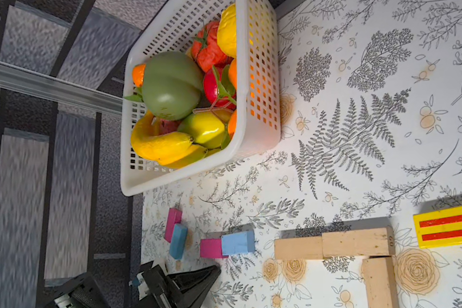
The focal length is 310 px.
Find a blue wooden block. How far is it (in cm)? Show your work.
Position in the image: (179, 238)
Edges: (175, 259), (181, 224)
Size in pixels = sqrt((181 - 175)^2 + (259 - 224)^2) = 36 px
Actual size ≈ 6.3 cm
Distance from the camera = focal length * actual size / size in pixels = 310 * 6.3 / 36 = 54.2 cm
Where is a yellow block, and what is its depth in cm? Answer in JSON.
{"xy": [456, 226], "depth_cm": 25.9}
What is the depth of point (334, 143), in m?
0.370
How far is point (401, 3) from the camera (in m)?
0.326
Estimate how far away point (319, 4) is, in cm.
40.6
